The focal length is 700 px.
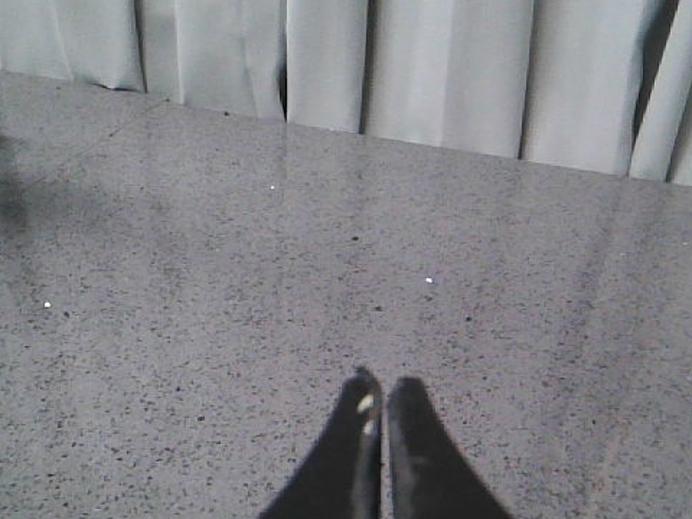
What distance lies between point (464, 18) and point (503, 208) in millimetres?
185

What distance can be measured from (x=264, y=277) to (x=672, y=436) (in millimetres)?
275

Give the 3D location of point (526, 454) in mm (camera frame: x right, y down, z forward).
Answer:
(95, 102, 369)

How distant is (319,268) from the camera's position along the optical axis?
1.674 ft

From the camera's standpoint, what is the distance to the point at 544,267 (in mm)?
530

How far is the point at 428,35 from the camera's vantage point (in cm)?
67.8

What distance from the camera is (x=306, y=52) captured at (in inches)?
27.66

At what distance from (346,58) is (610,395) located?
43.3 centimetres

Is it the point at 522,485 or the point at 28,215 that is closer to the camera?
the point at 522,485

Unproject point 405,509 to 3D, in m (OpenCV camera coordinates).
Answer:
(0.007, 0.027, 0.079)

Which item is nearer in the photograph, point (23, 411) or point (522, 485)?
point (522, 485)

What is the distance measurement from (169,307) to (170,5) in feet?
1.325

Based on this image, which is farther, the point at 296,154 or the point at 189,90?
the point at 189,90

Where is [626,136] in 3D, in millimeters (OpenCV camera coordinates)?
(274, -120, 674)

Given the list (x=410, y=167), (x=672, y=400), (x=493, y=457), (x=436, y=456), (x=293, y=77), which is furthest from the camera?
(x=293, y=77)

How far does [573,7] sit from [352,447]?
2.072ft

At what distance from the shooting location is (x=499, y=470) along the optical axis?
36.0 centimetres

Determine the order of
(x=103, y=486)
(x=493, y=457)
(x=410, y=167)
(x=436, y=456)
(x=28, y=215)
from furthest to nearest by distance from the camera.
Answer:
(x=410, y=167) > (x=28, y=215) > (x=493, y=457) > (x=103, y=486) > (x=436, y=456)

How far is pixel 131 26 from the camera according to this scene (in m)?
0.758

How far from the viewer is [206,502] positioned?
0.336 meters

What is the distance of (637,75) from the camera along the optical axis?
644 millimetres

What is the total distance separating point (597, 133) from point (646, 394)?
343mm

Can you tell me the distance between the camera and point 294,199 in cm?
59.9
